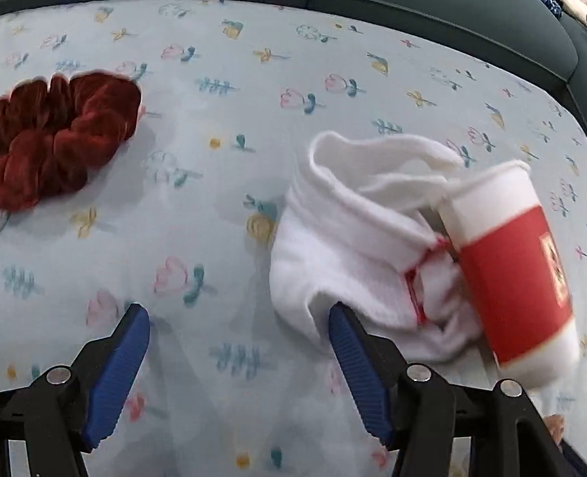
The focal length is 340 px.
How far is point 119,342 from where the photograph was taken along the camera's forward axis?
0.295ft

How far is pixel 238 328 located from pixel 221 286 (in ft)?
0.057

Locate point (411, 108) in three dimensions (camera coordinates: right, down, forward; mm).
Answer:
(74, -76, 186)

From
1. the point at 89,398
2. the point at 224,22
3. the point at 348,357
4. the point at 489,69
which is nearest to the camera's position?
the point at 89,398

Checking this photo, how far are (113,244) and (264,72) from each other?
0.404 feet

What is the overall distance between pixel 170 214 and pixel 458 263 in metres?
0.115

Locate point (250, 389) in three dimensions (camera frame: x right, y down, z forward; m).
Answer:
(-0.014, 0.056, 0.115)

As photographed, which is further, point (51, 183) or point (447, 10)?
point (447, 10)

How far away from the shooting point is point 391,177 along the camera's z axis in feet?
0.386

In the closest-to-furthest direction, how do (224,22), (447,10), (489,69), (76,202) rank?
(76,202), (224,22), (489,69), (447,10)

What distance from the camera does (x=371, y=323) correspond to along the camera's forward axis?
122mm

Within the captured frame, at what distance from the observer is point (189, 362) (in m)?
0.115

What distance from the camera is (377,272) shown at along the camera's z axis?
0.409 feet

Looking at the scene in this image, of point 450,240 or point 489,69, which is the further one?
point 489,69

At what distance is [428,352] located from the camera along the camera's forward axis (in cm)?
12.6

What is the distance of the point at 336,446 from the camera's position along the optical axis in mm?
113

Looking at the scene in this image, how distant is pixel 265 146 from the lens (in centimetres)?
15.5

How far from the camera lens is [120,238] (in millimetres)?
125

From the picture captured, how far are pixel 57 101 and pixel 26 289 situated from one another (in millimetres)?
86

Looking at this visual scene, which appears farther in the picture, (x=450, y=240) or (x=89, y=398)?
(x=450, y=240)

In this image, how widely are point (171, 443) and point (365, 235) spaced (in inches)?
4.07

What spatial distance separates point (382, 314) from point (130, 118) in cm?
13.1

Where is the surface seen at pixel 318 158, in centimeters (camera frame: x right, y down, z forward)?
(0.9, -2.8, 11.9)
